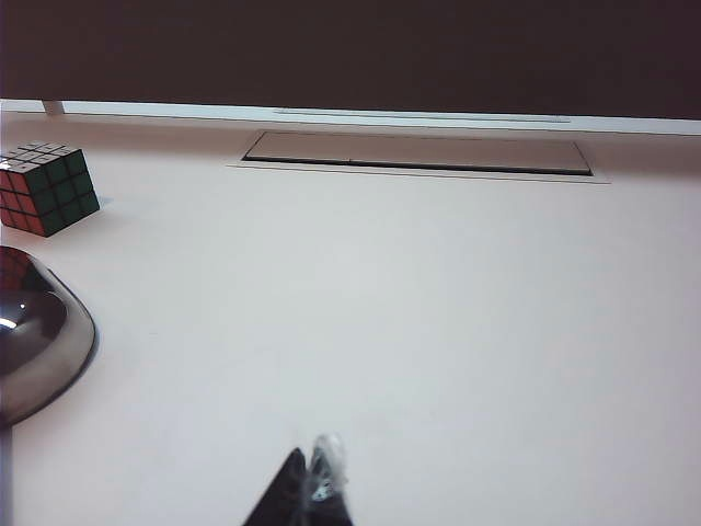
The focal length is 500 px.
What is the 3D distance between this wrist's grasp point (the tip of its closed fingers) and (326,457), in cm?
15.8

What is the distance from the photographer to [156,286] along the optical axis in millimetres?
362

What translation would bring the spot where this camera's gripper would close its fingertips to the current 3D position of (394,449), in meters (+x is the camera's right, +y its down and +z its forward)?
(0.028, 0.056, 0.150)

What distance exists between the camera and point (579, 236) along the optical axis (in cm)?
41.3

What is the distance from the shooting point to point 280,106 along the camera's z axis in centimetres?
64.6

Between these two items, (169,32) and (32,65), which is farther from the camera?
(32,65)

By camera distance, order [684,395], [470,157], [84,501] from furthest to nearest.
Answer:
[470,157]
[684,395]
[84,501]

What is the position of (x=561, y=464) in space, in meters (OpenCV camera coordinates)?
(0.098, 0.097, 0.239)

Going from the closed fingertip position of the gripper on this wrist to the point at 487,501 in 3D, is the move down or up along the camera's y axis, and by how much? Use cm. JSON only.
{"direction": "down", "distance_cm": 7.0}

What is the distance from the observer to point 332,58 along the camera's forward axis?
1.972ft

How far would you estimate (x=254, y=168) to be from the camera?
1.772ft

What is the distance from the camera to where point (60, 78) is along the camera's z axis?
66.8cm

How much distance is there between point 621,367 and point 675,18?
0.435 metres

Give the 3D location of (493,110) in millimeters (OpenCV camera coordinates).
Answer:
(167, -185, 610)

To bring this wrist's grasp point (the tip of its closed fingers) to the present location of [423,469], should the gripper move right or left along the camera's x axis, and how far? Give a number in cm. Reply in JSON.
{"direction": "right", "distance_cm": 4.0}

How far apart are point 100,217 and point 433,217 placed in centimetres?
29.9

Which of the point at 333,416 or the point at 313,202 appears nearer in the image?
the point at 333,416

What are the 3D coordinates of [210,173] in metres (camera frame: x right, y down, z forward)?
(-0.154, -0.093, 0.527)

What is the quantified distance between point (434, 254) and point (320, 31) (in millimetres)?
342

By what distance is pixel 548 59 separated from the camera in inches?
22.31

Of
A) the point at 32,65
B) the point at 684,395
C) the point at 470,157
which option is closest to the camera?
the point at 684,395

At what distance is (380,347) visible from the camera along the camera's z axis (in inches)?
12.03

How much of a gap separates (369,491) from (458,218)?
0.269 meters

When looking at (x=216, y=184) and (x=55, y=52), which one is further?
(x=55, y=52)

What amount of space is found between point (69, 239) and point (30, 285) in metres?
0.128

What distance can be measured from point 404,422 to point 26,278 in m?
0.248

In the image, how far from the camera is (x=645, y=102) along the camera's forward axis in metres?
0.580
